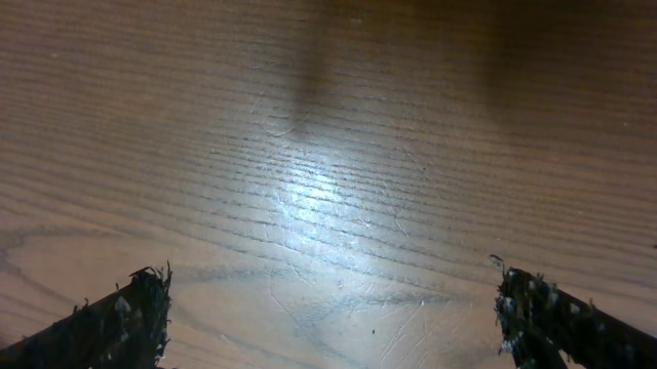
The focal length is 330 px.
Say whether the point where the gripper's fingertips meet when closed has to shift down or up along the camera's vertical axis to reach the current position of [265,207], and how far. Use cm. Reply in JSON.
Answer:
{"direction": "up", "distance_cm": 2.2}

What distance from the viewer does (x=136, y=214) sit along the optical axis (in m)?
0.19

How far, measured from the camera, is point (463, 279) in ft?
0.57

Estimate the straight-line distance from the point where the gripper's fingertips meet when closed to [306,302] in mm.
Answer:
107

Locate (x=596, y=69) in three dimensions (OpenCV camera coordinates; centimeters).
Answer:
(10.7, -4.5, 13.0)

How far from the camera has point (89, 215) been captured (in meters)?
0.19

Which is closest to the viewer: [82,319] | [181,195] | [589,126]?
[82,319]

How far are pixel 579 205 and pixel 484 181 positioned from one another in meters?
0.04

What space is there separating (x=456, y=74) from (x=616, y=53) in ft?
0.19

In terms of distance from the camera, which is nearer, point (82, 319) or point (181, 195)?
point (82, 319)

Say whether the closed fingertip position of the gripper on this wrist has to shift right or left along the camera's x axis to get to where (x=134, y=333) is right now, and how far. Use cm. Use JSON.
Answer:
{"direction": "left", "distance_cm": 4.7}

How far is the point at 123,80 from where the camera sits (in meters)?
0.16

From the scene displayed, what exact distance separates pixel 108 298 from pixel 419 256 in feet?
0.46

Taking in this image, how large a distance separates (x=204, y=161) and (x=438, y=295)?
143mm

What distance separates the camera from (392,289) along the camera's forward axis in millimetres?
183

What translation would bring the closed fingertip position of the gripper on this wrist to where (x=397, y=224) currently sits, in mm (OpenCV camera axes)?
(37, -14, 73)

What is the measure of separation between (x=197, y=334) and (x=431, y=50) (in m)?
0.22

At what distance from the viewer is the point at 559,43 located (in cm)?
12.8

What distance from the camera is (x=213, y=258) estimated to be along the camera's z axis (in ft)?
0.63

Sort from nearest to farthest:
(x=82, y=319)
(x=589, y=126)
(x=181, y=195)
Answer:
(x=82, y=319), (x=589, y=126), (x=181, y=195)

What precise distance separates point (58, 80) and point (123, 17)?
5.1 cm

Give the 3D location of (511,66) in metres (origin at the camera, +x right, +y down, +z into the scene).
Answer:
(0.075, -0.047, 0.134)

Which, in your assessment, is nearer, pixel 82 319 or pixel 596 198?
pixel 82 319

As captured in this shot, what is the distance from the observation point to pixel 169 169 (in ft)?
0.57

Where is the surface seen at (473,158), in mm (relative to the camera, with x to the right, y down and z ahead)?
(67, -11, 150)

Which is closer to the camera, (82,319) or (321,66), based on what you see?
(82,319)

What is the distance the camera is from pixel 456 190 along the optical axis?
156mm
